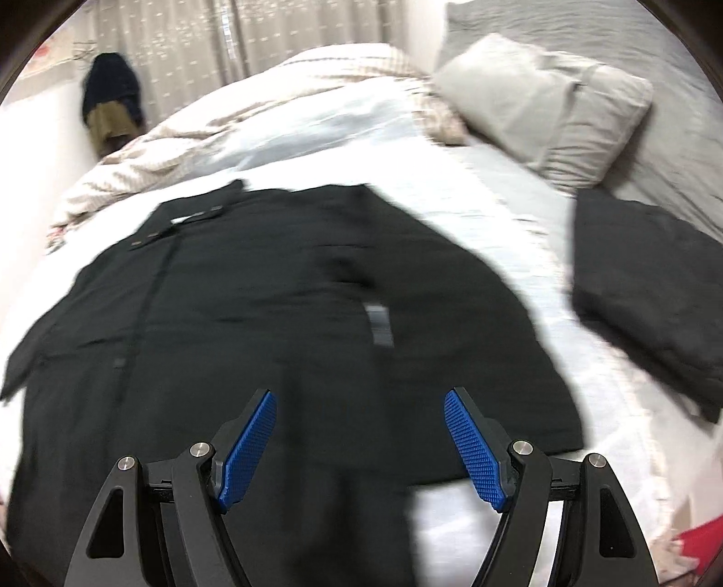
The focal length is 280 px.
- farther target (the surface at (488, 144), the surface at (583, 451)): surface at (488, 144)
- point-to-point distance the surface at (283, 389)–the surface at (427, 390) (millimetres): 113
- nearer of the surface at (183, 188) and the surface at (283, 389): surface at (283, 389)
- estimated depth of the surface at (352, 461) (millimetres): 169
- the surface at (427, 390) depth estimate (millimetres): 193
